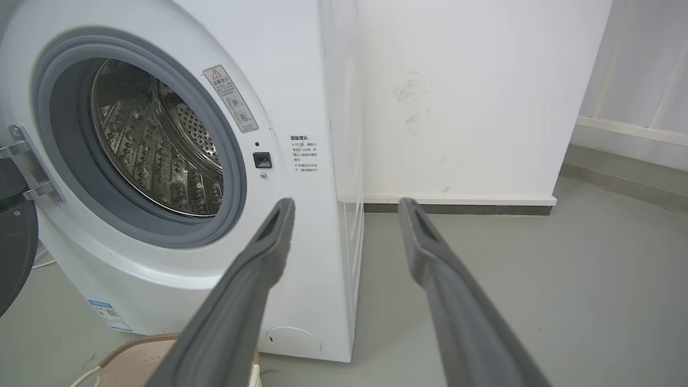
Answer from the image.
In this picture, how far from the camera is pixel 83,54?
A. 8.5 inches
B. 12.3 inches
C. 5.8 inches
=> B
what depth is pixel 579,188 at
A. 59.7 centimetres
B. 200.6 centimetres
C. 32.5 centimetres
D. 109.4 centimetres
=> D
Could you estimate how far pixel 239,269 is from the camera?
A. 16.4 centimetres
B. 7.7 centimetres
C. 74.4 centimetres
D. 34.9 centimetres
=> B
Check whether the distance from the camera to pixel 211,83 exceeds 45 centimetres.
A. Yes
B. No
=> B
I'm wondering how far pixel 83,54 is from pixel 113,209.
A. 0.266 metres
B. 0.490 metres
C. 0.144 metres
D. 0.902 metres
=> A
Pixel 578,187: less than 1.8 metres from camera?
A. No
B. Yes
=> B
